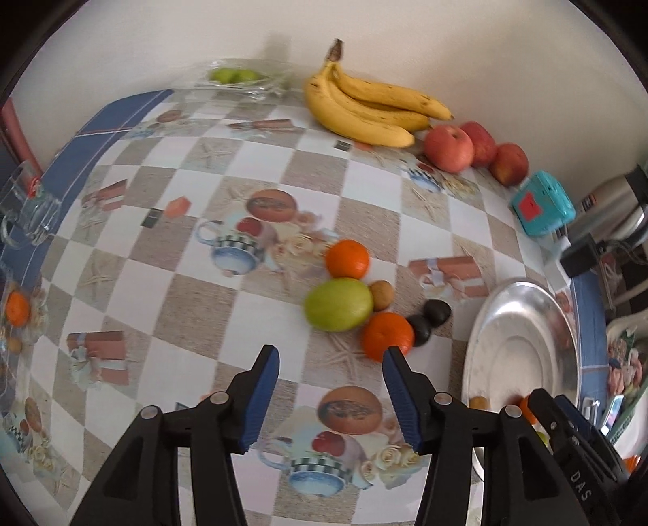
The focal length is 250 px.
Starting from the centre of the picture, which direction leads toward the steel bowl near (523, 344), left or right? Right.
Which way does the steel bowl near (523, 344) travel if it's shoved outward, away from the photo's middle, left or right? Right.
